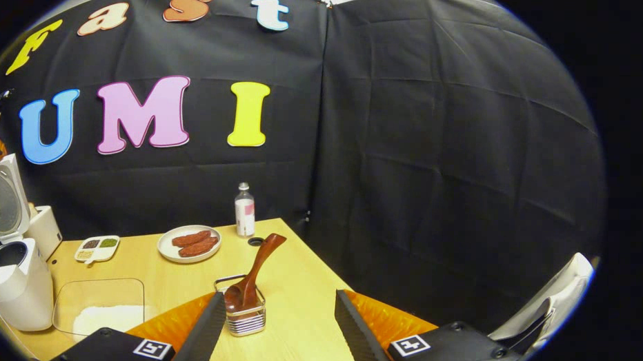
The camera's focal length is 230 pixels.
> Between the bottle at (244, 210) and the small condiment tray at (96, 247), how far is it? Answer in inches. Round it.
22
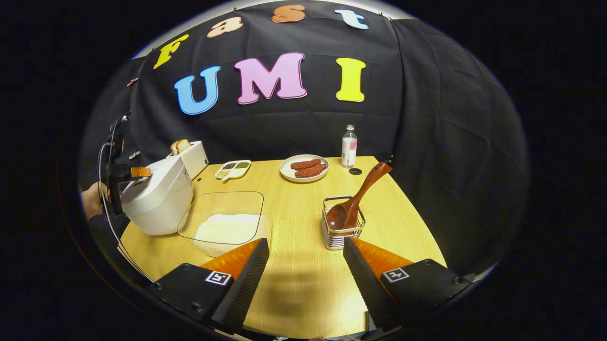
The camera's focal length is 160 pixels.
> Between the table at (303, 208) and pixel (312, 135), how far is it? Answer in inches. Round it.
21
